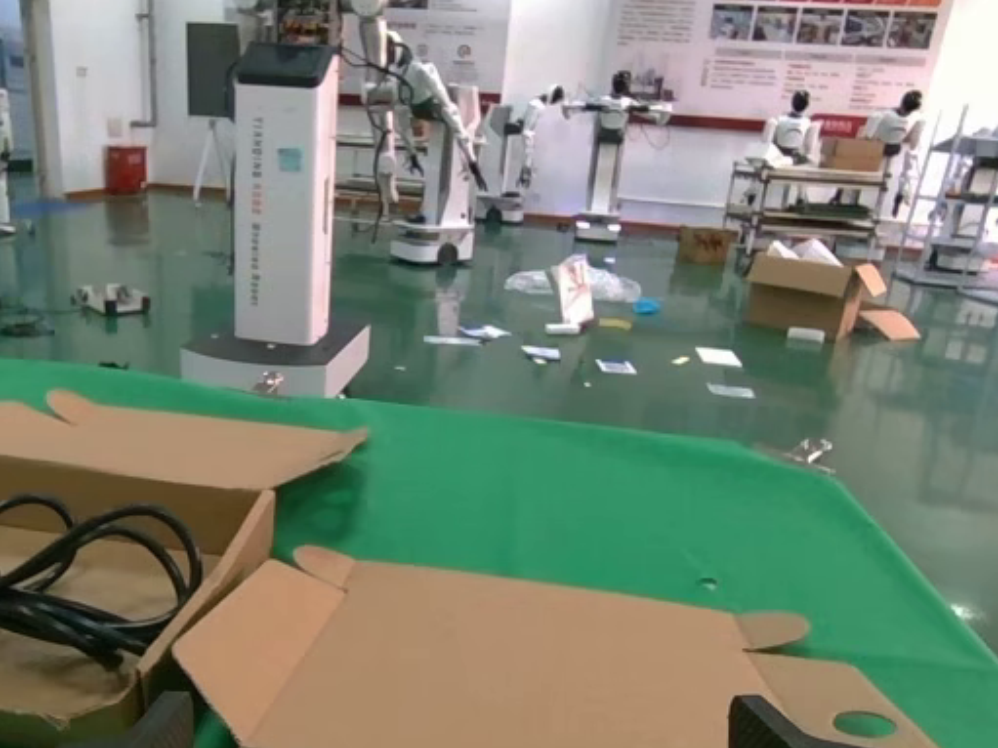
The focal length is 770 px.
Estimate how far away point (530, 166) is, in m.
6.60
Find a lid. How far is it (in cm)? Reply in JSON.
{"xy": [145, 444], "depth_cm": 63.9}
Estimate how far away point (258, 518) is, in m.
0.46
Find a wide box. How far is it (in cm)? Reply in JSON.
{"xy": [795, 293], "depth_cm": 432.8}
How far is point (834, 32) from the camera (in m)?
6.04
